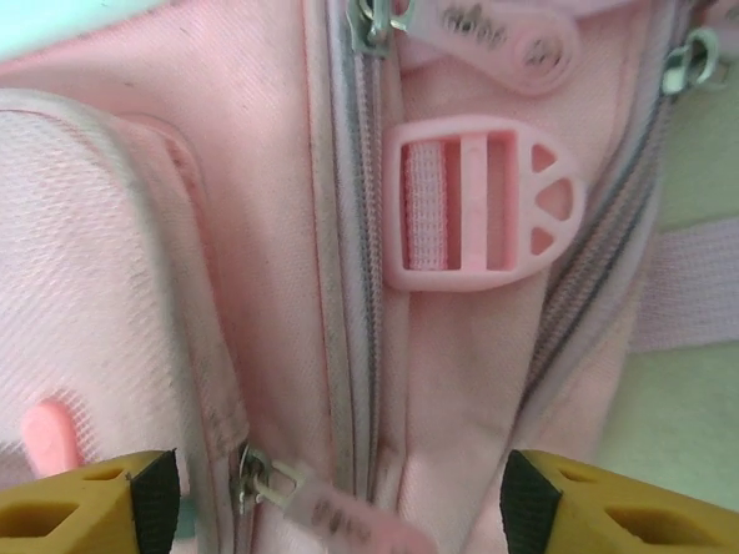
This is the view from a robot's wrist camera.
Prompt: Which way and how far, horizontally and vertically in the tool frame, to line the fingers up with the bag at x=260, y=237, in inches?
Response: It's 0.7in to the left and 1.4in up.

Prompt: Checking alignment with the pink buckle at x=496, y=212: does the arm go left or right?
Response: Right, as far as I can tell.

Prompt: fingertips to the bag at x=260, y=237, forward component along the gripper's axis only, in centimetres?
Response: The bag at x=260, y=237: 3.4cm.

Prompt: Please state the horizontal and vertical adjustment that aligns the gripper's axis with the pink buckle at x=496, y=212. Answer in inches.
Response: Move 1.2in to the right and 1.7in up.

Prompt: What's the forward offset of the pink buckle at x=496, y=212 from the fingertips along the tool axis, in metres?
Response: 0.027m from the fingertips.

